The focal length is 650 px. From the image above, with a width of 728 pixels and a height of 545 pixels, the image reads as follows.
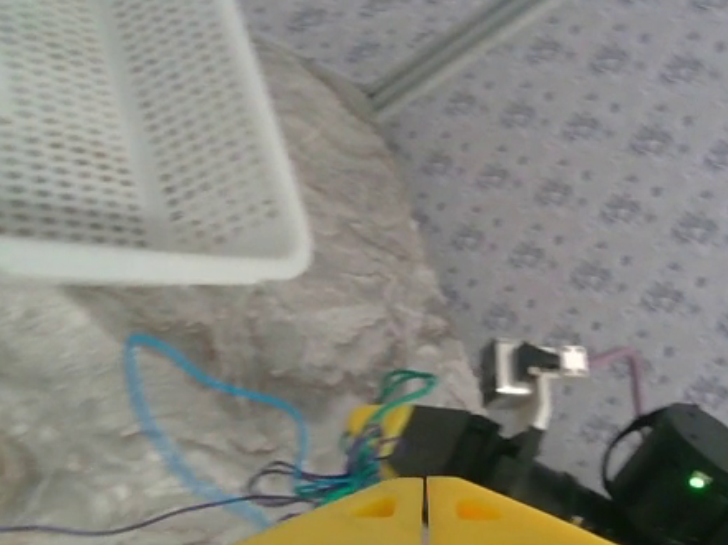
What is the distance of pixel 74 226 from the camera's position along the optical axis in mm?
416

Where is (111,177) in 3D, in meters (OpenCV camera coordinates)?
(-0.172, -0.065, 0.455)

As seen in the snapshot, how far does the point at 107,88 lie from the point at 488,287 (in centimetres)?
52.1

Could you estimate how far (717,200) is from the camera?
27.08 inches

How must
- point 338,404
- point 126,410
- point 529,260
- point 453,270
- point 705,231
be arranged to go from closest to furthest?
point 126,410, point 338,404, point 705,231, point 529,260, point 453,270

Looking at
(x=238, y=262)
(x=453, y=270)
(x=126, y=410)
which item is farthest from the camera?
(x=453, y=270)

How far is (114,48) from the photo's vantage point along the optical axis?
508 mm

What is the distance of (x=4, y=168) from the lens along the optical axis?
395 millimetres

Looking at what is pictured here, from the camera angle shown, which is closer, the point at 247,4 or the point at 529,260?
the point at 247,4

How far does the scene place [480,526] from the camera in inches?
2.90

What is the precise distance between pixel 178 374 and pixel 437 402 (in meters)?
0.320

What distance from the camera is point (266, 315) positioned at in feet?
1.740

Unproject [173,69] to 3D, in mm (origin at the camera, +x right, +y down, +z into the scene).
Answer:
(-140, -150, 488)

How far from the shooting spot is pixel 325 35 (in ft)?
2.591

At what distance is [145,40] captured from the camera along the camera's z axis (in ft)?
1.644

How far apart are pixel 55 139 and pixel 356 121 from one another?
1.445 ft

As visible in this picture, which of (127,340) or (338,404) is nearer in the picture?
(127,340)

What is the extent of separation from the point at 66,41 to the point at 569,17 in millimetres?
587

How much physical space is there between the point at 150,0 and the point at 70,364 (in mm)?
288

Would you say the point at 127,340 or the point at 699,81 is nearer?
the point at 127,340

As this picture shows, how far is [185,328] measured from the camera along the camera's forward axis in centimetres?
45.8

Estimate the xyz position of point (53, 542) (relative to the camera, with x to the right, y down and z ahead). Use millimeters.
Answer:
(-154, 135, 332)

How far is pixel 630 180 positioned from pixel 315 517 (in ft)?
2.469
